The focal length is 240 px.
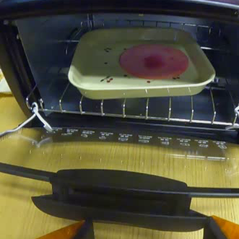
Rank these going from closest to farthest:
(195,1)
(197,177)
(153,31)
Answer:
1. (195,1)
2. (197,177)
3. (153,31)

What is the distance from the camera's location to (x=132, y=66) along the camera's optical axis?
0.877ft

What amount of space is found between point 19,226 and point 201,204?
7.59 inches

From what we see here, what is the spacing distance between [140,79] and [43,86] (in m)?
0.122

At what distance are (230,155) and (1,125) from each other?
317 mm

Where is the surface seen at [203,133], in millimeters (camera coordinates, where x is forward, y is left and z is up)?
(269, -99, -18)

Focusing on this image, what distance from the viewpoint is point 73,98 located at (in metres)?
0.302

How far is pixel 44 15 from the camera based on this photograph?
0.178 m

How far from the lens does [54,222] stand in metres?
0.211

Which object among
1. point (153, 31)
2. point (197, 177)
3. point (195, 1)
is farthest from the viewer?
point (153, 31)

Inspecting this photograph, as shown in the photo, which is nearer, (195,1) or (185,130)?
(195,1)

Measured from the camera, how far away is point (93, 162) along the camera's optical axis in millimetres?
263

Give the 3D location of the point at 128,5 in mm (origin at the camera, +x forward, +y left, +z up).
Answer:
(161, -4, 99)

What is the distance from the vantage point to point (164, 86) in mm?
239

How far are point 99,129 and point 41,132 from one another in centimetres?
8.0

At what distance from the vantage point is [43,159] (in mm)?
270

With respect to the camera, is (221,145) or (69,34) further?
(69,34)

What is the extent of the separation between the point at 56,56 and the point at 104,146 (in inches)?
5.99

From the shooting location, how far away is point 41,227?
0.673ft

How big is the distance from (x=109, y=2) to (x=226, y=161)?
229 millimetres

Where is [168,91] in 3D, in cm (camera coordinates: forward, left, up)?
(24.0, -5.0, 3.4)

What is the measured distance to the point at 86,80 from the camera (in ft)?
0.835
